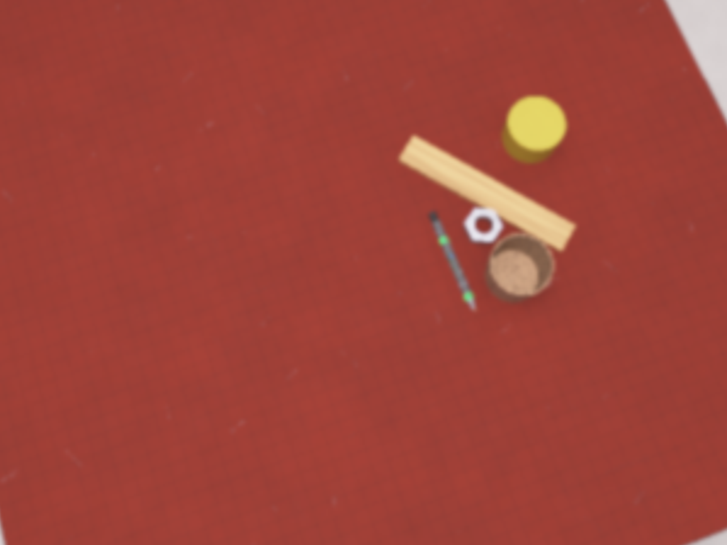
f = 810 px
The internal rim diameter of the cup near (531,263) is 56 mm.
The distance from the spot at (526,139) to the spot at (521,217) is 78 mm.
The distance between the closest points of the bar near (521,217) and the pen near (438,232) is 29 mm.
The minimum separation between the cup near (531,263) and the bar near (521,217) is 20 mm.
